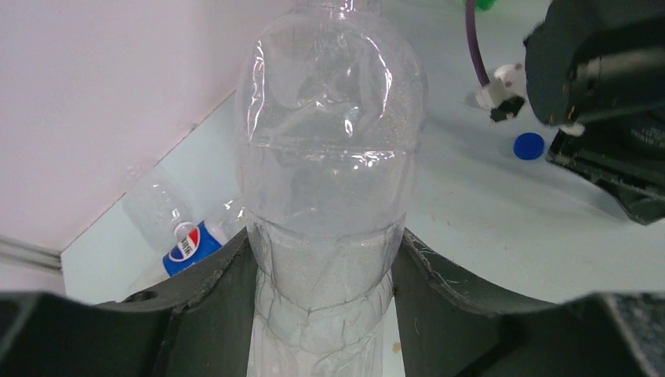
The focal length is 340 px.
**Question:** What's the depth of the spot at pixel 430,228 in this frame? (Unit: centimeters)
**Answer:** 38.3 centimeters

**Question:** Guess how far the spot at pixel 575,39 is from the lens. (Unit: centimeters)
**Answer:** 14.5 centimeters

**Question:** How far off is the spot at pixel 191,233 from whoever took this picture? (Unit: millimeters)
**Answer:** 458 millimeters

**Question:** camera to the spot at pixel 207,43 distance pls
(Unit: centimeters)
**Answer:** 60.0 centimeters

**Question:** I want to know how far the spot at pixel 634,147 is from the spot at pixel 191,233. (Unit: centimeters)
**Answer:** 46.9 centimeters

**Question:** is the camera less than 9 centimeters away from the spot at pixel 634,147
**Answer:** no

